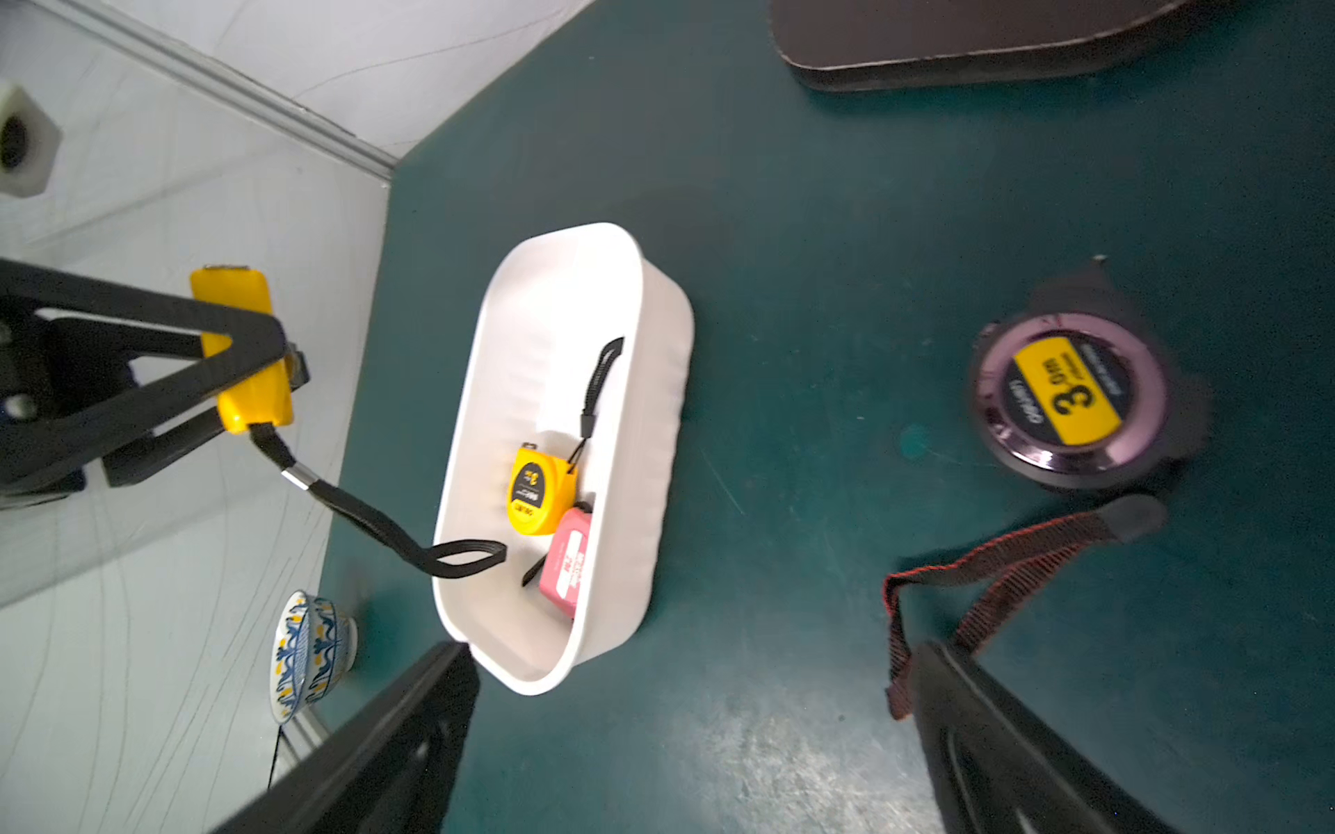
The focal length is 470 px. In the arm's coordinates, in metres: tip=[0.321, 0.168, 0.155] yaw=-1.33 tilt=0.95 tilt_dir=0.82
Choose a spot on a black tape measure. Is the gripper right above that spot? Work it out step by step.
Black tape measure: at (1087, 406)
Going straight down, the gripper lands at: (884, 611)
Gap right in the picture ≈ 0.078 m
Gap up in the picture ≈ 0.064 m
Picture right, in the arm's axes = (cos(yaw), sin(yaw)) = (cos(-1.33), sin(-1.33)) = (0.238, -0.971)
Picture up, in the arm's axes = (-sin(yaw), cos(yaw)) = (0.971, 0.238)
Move = gap right × picture right + gap up × picture up = 0.078 × (0.238, -0.971) + 0.064 × (0.971, 0.238) = (0.081, -0.061) m
Goal = tip + move = (0.321, 0.168) + (0.081, -0.061) = (0.402, 0.107) m
Length of the move = √(0.081² + (-0.061)²) = 0.101 m
Lined up (within 0.02 m)? 0.101 ≥ 0.02, so no
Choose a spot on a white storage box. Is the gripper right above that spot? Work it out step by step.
White storage box: at (577, 290)
Going straight down, the gripper lands at: (884, 611)
Gap right in the picture ≈ -0.207 m
Gap up in the picture ≈ 0.207 m
Picture right, in the arm's axes = (cos(yaw), sin(yaw)) = (cos(-1.33), sin(-1.33)) = (0.238, -0.971)
Picture up, in the arm's axes = (-sin(yaw), cos(yaw)) = (0.971, 0.238)
Move = gap right × picture right + gap up × picture up = -0.207 × (0.238, -0.971) + 0.207 × (0.971, 0.238) = (0.152, 0.250) m
Goal = tip + move = (0.321, 0.168) + (0.152, 0.250) = (0.473, 0.418) m
Length of the move = √(0.152² + 0.250²) = 0.293 m
Lined up (within 0.02 m)? 0.293 ≥ 0.02, so no
